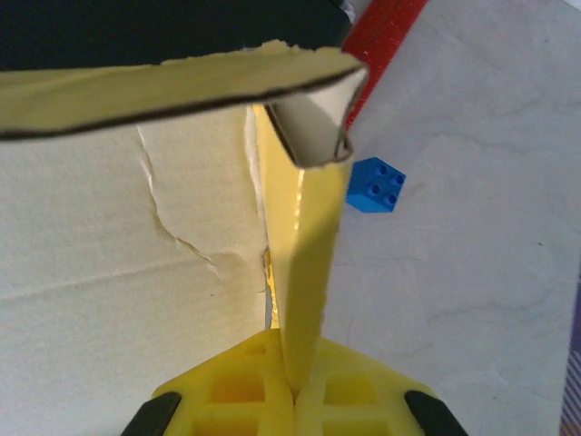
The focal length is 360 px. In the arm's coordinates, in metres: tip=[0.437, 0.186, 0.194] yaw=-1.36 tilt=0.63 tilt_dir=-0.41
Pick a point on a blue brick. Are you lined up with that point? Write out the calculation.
Blue brick: pixel (376, 182)
Spot straight below the gripper: (195, 278)
Offset right in the image ≈ 0.124 m
Offset up in the image ≈ 0.069 m
Image right, in the arm's axes = (cos(yaw), sin(yaw)) = (cos(-1.36), sin(-1.36)) = (0.209, -0.978)
Image up, in the arm's axes = (-sin(yaw), cos(yaw)) = (0.978, 0.209)
Move = offset right × image right + offset up × image up = 0.124 × (0.209, -0.978) + 0.069 × (0.978, 0.209) = (0.093, -0.107) m
Target = tip + move = (0.437, 0.186) + (0.093, -0.107) = (0.530, 0.079) m
Distance to move = √(0.093² + (-0.107)²) = 0.142 m
Lined up (within 0.02 m)? 0.142 ≥ 0.02, so no
